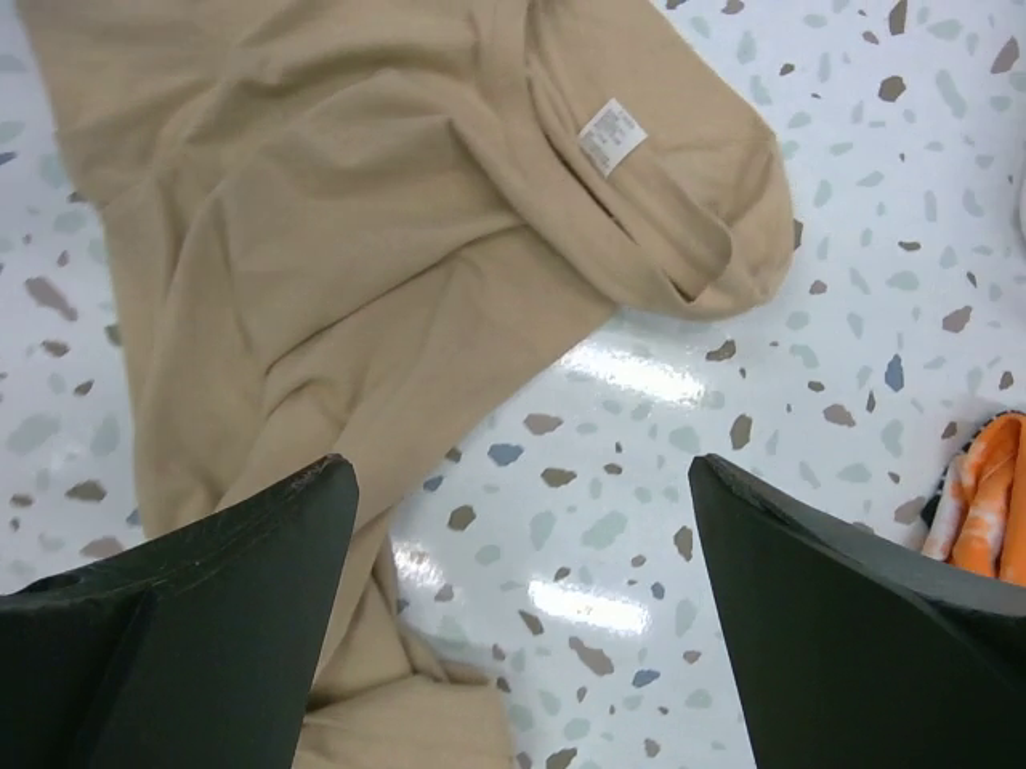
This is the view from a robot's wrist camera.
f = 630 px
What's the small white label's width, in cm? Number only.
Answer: 3.0
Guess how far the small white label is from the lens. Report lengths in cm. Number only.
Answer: 34.0
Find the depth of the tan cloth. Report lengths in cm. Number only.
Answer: 32.9
